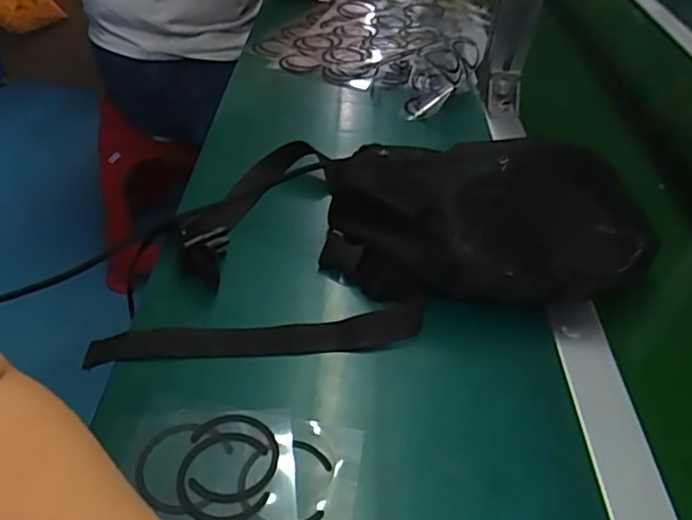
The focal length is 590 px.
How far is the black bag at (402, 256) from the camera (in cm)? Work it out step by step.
Opposite edges: (83, 367), (657, 238)
Actual span ≈ 46.0 cm
Span in pixels = √((657 - 83)² + (367 - 238)²) = 588 px
Distance = focal length · actual span / span in pixels = 590 · 46.0 / 588 = 46.2 cm
